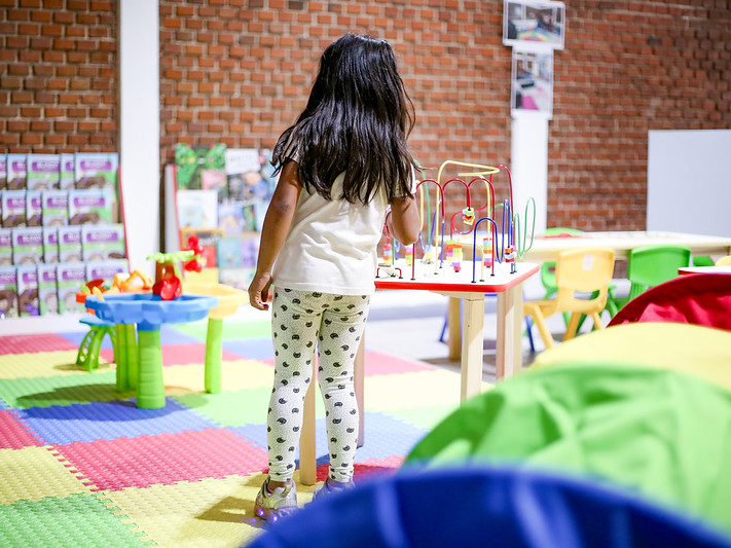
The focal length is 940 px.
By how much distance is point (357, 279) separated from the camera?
2584mm

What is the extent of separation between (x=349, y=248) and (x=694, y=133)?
5.37 meters

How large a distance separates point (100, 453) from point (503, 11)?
559cm

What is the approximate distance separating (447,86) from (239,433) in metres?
4.65

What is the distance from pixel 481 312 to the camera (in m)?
3.06

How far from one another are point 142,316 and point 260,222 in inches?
116

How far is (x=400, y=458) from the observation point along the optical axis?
3.39 metres

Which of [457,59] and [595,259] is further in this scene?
[457,59]

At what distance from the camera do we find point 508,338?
3.40m

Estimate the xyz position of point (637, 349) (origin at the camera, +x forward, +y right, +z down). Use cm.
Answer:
(138, 40, 11)

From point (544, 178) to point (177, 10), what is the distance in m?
3.37

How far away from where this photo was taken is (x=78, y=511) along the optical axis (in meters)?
2.82

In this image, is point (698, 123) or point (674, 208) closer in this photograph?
point (674, 208)

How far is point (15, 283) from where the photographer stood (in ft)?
19.7

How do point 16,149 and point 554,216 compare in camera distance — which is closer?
point 16,149

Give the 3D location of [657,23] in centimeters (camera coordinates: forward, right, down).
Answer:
(855, 264, -227)

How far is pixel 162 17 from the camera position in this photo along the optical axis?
21.6 feet

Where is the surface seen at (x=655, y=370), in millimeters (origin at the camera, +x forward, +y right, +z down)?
(1063, 326, 109)

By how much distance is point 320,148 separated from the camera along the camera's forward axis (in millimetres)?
2495

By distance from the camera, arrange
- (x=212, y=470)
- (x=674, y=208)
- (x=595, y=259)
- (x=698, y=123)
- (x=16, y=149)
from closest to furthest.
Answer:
(x=212, y=470) < (x=595, y=259) < (x=16, y=149) < (x=674, y=208) < (x=698, y=123)

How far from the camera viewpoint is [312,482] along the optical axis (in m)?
3.14

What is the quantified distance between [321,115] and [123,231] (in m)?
4.12

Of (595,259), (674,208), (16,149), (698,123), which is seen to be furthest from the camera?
(698,123)
